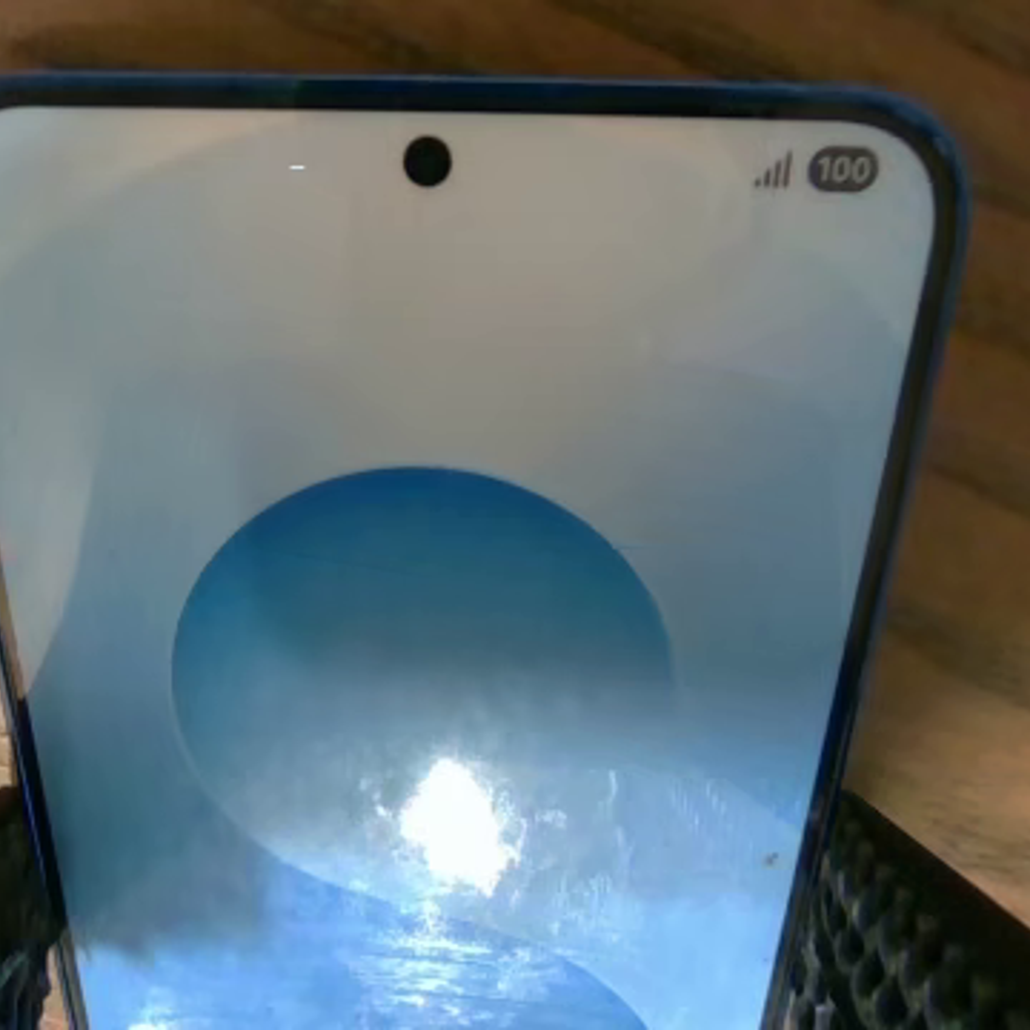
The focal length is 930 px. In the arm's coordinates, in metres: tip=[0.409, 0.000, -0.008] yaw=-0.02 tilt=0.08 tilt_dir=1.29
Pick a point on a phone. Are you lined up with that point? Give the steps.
Phone: at (439, 359)
Spot straight below the gripper: (426, 845)
Offset right in the picture: about 0.000 m
Offset up in the picture: about 0.052 m
Picture right, in the arm's axes = (cos(yaw), sin(yaw)) = (cos(-0.02), sin(-0.02)) = (1.000, -0.020)
Picture up, in the arm's axes = (-sin(yaw), cos(yaw)) = (0.020, 1.000)
Move = offset right * picture right + offset up * picture up = 0.000 * (1.000, -0.020) + 0.052 * (0.020, 1.000) = (0.001, 0.052) m
Target = tip + move = (0.409, 0.000) + (0.001, 0.052) = (0.410, 0.052) m
Length of the move = sqrt(0.001^2 + 0.052^2) = 0.052 m
Lined up (within 0.02 m)? 0.052 >= 0.02, so no
